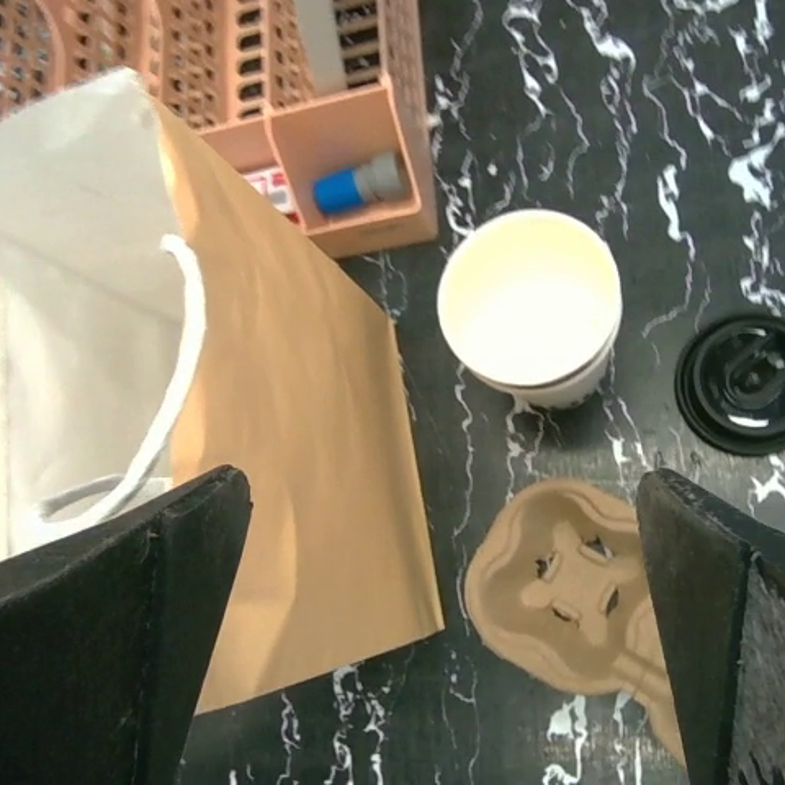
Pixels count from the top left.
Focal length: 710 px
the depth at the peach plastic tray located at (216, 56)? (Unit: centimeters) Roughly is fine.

about 57 cm

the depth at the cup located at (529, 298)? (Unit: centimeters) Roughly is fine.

about 34 cm

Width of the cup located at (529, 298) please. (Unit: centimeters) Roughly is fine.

about 9 cm

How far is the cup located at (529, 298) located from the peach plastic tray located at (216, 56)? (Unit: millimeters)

about 405 mm

